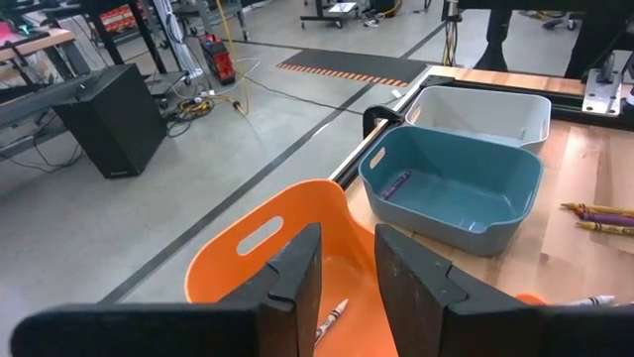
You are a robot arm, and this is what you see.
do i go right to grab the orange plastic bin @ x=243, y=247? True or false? False.
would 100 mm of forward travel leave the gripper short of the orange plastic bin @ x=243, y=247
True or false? True.
